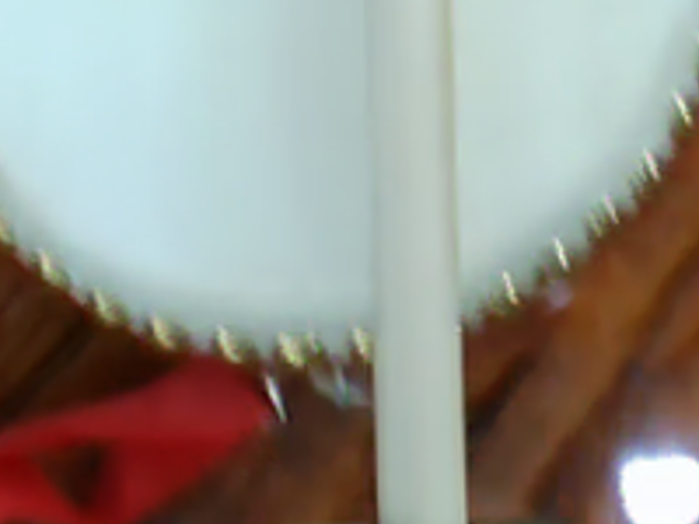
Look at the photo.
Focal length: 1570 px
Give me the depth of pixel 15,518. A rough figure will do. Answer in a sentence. Pixel 15,518 has a depth from the camera of 0.42 m.
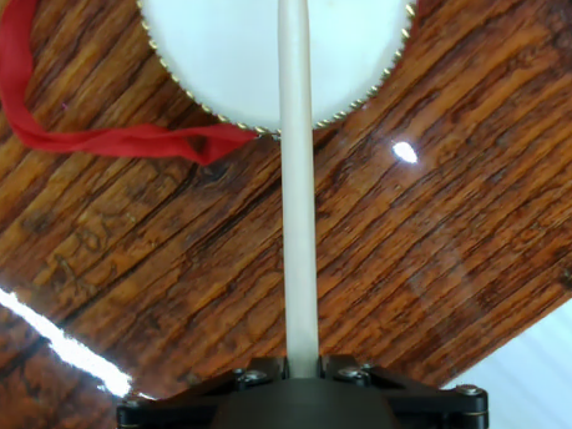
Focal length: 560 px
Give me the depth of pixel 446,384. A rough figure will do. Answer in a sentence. Pixel 446,384 has a depth from the camera of 0.58 m.
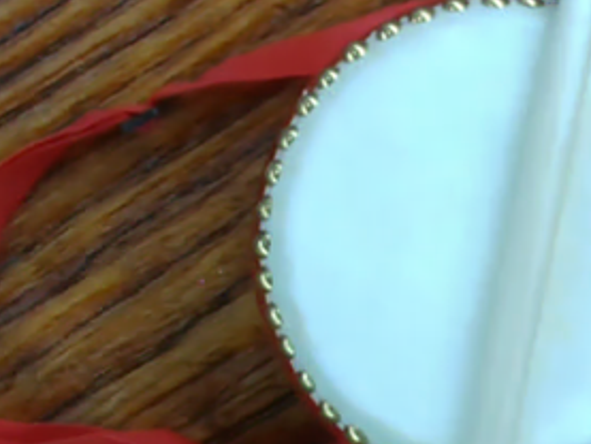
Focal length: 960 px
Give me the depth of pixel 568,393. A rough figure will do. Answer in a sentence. Pixel 568,393 has a depth from the camera of 0.30 m.
